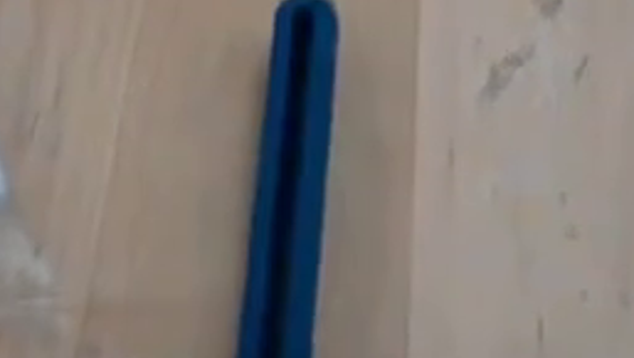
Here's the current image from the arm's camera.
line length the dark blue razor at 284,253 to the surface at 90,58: 35mm
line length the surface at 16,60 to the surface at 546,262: 72mm
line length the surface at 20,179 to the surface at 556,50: 76mm
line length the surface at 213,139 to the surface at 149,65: 13mm
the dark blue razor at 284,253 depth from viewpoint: 98mm
